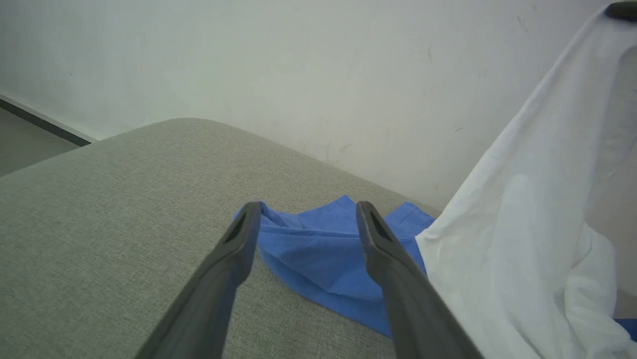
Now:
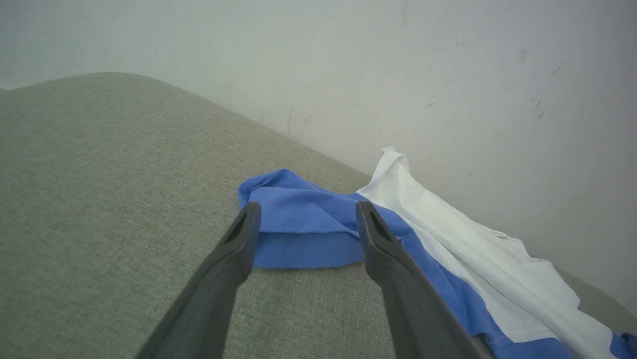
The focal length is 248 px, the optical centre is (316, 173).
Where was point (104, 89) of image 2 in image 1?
[184, 132]
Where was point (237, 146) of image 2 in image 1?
[293, 174]
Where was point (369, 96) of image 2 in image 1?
[400, 123]
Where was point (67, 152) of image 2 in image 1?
[174, 184]
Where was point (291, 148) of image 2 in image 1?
[335, 173]
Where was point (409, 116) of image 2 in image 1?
[439, 139]
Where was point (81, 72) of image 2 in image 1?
[148, 115]
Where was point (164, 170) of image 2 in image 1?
[245, 195]
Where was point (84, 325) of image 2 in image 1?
hidden
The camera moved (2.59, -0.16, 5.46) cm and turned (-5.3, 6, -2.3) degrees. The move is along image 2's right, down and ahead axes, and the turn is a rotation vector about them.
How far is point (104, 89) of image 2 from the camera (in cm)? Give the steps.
Same point in image 1: (184, 132)
Lens distortion: too large to triangulate
Depth by eye ≈ 31.1 cm
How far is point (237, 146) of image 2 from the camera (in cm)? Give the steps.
Same point in image 1: (293, 174)
Lens distortion: small
With the camera's turn undone = (293, 174) rotated by (5.3, -6, 2.3) degrees = (267, 149)
Disparity in x = 267 - 237 = 30 px
Pixels from centre = 267 - 316 = -49 px
Depth = (focal length * move right - pixels from centre * move ahead) / disparity = (248 * 2.59 - (-49) * 5.46) / 30 = (642.32 - (-267.54)) / 30 = 909.86 / 30 = 30.3 cm
